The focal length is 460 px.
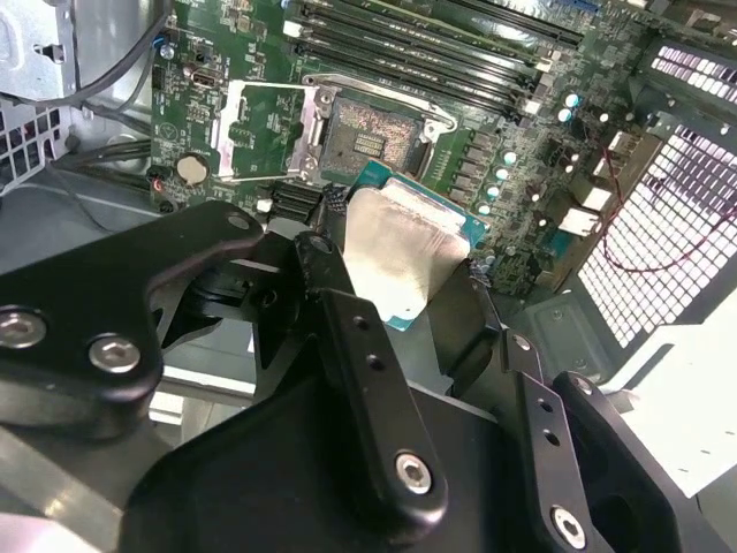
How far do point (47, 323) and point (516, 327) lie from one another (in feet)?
1.01

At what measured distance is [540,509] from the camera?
6.5cm

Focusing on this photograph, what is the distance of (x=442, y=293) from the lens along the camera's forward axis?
0.488 feet

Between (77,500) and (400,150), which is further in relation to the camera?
(400,150)

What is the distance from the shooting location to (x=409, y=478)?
0.06 metres

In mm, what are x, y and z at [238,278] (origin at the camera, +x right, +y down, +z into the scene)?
(-29, 1, 103)

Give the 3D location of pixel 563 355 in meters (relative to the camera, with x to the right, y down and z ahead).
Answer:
(0.122, 0.050, 0.281)

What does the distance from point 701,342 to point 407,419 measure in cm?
21.4

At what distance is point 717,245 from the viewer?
0.703 ft

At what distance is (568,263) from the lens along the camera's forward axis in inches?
13.05

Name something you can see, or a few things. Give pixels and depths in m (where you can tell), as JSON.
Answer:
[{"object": "cpu cover", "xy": [258, 131], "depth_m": 0.304}, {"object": "thin wire lever", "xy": [392, 91]}]

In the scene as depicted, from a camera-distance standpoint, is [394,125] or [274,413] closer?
[274,413]

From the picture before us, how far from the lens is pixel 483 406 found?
99 mm

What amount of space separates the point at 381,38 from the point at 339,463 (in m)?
0.26

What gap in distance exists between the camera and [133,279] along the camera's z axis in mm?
74

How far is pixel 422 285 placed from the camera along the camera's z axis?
150 millimetres

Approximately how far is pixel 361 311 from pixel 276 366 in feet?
0.08

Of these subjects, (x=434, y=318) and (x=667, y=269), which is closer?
(x=434, y=318)
